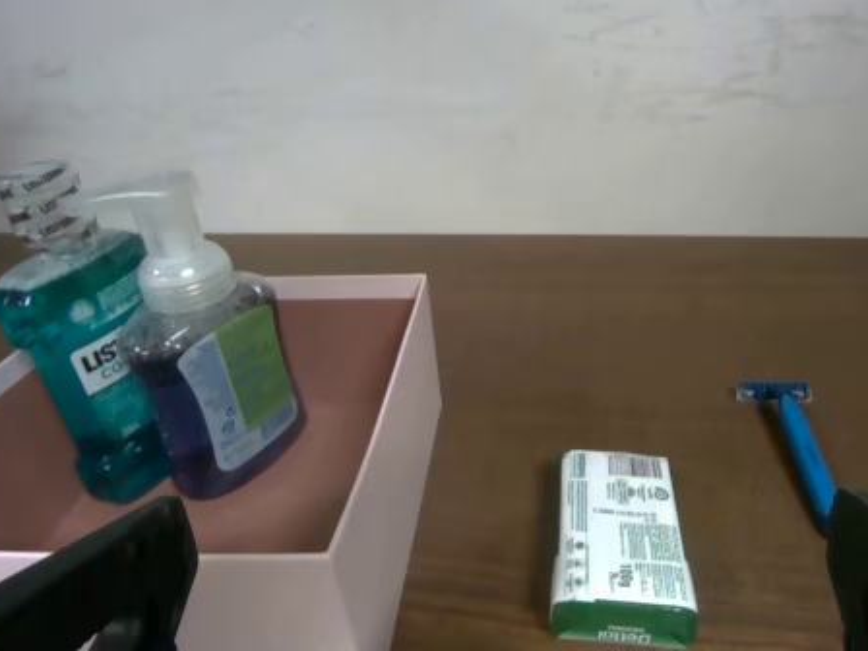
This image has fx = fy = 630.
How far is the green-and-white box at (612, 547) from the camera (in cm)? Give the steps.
Physical size ≈ 5.0 cm
Edges: (561, 543), (683, 553)
Apparent size = √((683 − 561)² + (553 − 543)²) = 122 px
Depth = focal length × physical size / apparent size = 630 × 5.0 / 122 = 25.8 cm
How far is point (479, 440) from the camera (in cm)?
36.8
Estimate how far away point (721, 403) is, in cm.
38.7
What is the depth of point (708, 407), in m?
0.384
